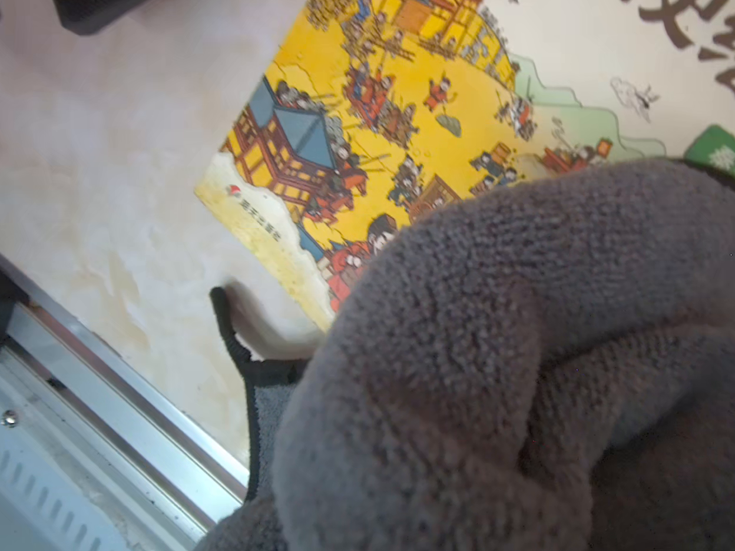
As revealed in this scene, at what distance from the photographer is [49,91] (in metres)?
0.218

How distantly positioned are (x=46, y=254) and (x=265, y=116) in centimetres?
14.8

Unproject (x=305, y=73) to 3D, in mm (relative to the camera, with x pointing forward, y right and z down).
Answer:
(165, -24, -76)

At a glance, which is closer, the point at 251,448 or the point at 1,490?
the point at 251,448

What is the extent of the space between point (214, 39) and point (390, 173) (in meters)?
0.095

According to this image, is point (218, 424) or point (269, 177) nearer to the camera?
point (269, 177)

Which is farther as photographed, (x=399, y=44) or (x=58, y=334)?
(x=58, y=334)

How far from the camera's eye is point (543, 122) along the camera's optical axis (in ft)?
0.434

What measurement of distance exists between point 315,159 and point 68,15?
96mm

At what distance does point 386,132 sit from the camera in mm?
155

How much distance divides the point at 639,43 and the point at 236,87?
0.513ft

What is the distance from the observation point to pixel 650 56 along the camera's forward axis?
4.58 inches

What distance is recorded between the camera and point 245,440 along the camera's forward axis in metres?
0.205

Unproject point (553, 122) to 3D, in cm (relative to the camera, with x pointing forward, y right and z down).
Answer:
(13.1, 6.6, -5.1)

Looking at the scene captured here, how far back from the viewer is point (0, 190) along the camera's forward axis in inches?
9.52

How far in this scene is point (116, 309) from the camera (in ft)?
0.734

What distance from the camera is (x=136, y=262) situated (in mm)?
214
